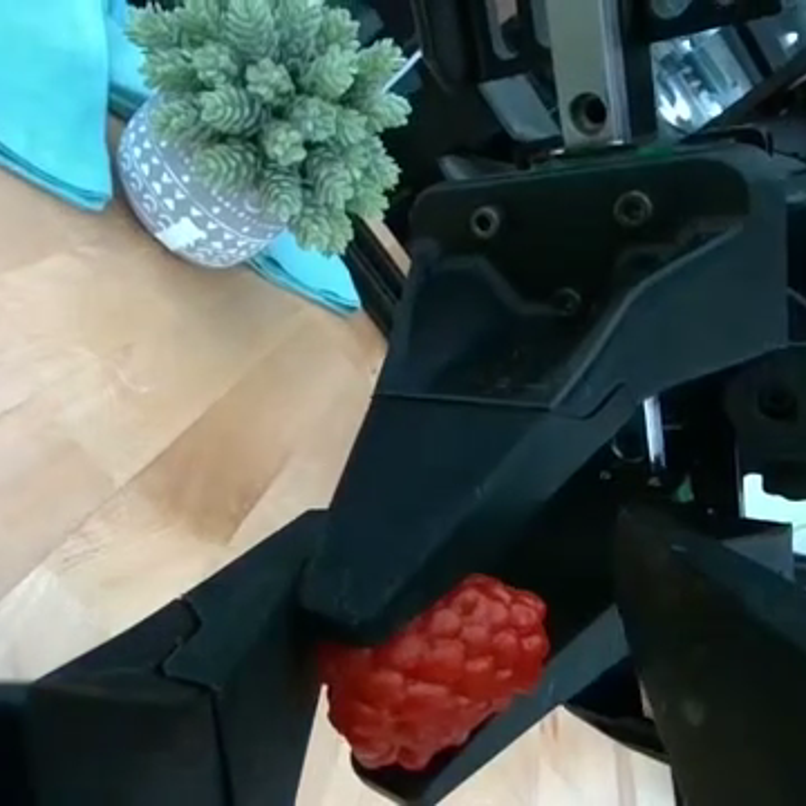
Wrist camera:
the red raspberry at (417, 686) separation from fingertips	3.1 cm
